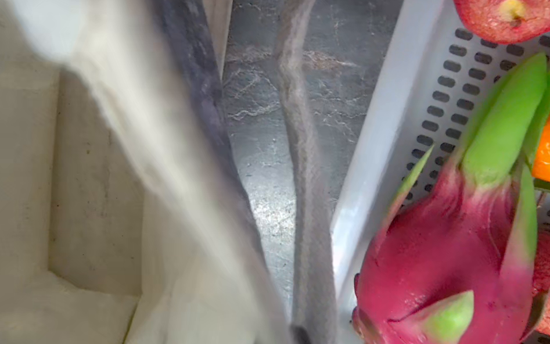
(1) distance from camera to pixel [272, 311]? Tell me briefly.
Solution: Pixel [272, 311] sits about 9 centimeters away.
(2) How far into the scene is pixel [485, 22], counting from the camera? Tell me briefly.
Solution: About 19 centimeters from the camera.
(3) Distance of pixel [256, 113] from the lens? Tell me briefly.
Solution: Depth: 27 centimeters.
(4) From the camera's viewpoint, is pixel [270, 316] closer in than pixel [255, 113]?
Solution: Yes.
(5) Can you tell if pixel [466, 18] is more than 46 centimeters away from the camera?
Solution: No.
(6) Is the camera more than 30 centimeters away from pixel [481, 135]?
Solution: No.
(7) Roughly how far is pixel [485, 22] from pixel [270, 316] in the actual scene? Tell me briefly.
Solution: Approximately 18 centimeters.
